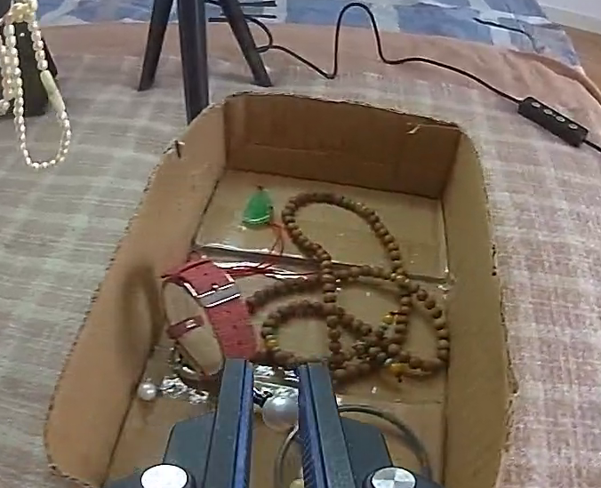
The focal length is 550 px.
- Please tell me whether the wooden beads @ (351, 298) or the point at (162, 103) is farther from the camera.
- The point at (162, 103)
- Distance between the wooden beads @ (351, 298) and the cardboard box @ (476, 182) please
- 99 mm
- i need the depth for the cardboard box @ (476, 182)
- 305 mm
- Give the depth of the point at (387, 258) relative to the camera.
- 333 mm
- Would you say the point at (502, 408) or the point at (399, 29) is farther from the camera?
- The point at (399, 29)
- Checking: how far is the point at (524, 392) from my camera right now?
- 275 mm
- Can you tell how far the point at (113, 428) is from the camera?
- 237 mm
